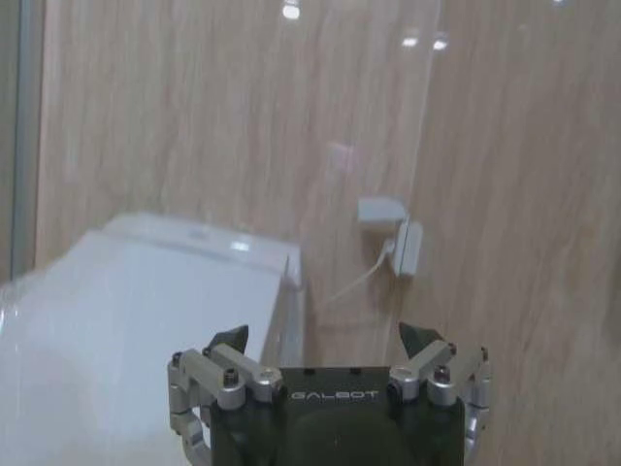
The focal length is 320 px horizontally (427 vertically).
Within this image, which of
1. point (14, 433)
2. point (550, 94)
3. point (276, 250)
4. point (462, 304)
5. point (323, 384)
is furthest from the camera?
point (276, 250)

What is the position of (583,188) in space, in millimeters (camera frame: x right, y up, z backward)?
(272, 39, -319)

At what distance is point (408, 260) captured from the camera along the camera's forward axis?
30.06 inches

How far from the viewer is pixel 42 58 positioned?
85.1 cm

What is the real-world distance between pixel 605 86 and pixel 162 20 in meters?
0.952

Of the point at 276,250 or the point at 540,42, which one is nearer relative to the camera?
the point at 540,42

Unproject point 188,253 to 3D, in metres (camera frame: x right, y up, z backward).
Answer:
(-0.230, -0.018, -0.570)

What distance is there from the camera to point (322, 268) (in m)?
0.925

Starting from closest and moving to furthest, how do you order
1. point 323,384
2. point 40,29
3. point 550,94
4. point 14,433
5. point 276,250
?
1. point 323,384
2. point 14,433
3. point 550,94
4. point 276,250
5. point 40,29

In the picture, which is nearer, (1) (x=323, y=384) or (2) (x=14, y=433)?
(1) (x=323, y=384)

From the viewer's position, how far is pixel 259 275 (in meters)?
0.563

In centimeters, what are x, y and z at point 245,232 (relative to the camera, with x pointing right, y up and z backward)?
(-20.0, 1.7, -90.9)

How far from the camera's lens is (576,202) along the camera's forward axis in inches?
12.77

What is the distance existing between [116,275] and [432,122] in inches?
29.44

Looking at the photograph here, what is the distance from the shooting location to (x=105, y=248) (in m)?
0.556

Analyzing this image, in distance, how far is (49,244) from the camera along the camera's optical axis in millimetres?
870

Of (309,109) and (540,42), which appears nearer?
(540,42)

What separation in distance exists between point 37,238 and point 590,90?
1199 millimetres

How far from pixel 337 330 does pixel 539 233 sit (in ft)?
2.051

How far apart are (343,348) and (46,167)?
36.07 inches

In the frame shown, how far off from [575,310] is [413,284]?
1.497 feet

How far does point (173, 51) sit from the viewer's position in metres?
0.858

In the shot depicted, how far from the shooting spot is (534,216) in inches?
15.11
